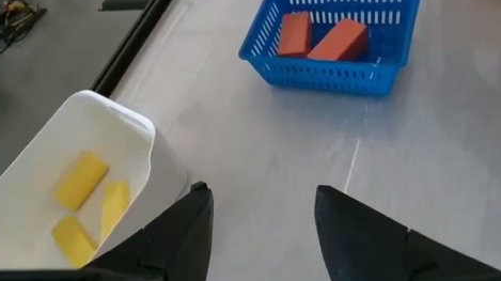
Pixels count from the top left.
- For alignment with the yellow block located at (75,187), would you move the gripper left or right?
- Left, I think.
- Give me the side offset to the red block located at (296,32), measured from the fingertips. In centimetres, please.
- My estimate is 5.5 centimetres right.
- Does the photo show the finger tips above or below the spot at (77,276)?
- The finger tips appear above the spot at (77,276) in the photo.
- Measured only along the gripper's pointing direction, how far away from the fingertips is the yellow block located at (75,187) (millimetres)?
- 237 millimetres from the fingertips.
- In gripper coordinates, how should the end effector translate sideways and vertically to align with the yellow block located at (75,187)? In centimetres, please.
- Shift 18.3 centimetres left and 12.2 centimetres down.
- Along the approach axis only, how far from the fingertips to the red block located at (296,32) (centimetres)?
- Roughly 28.6 centimetres ahead of the tips.
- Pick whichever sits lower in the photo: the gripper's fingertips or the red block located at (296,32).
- The gripper's fingertips are lower in the photo.
